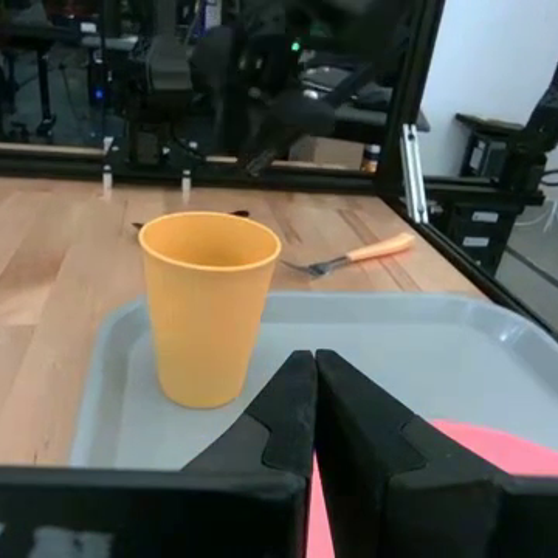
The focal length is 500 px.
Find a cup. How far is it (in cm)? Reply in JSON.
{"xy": [210, 307], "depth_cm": 27.6}
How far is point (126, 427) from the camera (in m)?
0.30
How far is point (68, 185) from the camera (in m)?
0.67
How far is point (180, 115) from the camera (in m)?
0.67
